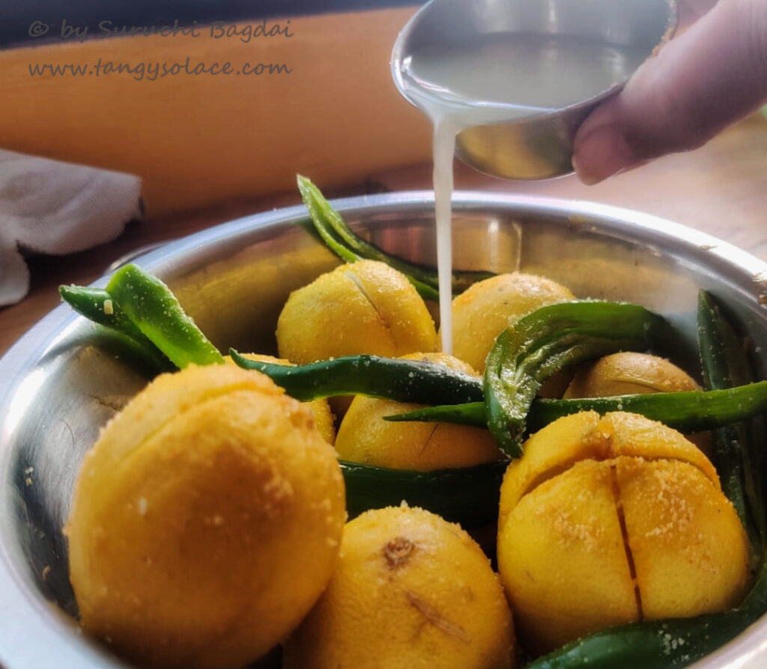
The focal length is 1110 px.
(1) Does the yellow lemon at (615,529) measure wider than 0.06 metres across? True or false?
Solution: False
